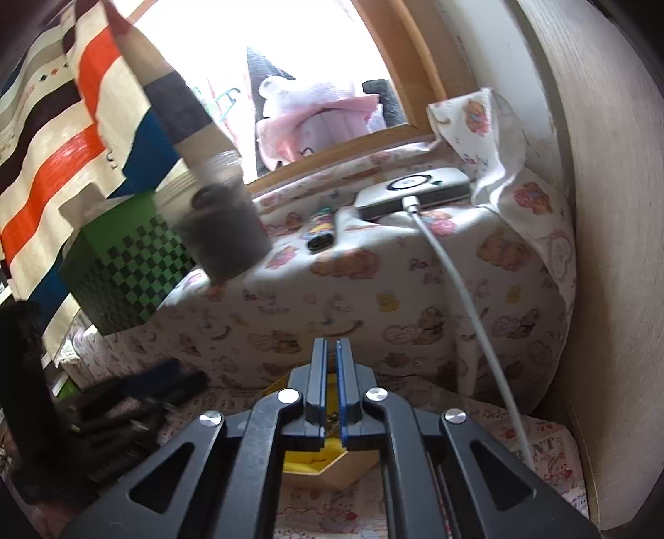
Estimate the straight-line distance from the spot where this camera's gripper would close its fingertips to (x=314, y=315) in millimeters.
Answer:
71

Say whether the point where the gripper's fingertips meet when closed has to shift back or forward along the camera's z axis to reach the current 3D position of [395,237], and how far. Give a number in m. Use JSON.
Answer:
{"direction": "forward", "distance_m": 0.035}

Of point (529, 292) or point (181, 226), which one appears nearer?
point (529, 292)

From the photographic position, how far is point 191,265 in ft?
1.066

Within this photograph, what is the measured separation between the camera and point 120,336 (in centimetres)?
30.0

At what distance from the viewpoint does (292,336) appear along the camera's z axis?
0.226 meters

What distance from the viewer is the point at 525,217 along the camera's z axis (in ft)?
0.415

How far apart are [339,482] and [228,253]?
21.0 cm

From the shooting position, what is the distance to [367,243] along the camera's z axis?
0.558 feet

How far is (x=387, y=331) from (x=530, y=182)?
0.165 metres

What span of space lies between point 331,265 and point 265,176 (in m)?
0.211

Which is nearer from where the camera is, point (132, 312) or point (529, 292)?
point (529, 292)

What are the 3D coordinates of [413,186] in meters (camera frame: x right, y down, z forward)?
(0.067, -0.075, 0.186)

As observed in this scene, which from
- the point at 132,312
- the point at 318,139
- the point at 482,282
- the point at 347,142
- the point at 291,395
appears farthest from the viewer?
the point at 318,139

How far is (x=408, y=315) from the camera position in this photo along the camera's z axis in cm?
19.1

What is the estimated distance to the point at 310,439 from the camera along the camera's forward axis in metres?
0.065

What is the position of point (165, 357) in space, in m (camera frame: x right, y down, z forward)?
(-0.241, 0.113, 0.302)

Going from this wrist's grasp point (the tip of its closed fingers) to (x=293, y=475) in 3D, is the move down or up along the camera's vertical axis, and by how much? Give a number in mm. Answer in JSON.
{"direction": "down", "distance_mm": 100}

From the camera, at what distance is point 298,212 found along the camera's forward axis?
0.272 m

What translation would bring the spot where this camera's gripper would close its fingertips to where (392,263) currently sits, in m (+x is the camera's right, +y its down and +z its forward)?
(0.041, -0.048, 0.040)

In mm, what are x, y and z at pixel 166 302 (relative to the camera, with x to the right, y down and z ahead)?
(-189, 26, 249)

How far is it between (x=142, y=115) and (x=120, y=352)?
395 millimetres

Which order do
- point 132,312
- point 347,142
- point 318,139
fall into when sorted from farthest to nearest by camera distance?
point 318,139 → point 347,142 → point 132,312

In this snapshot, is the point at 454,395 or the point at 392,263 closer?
the point at 392,263

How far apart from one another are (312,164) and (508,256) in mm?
245

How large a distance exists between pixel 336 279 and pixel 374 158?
147mm

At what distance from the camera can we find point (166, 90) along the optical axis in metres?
0.129
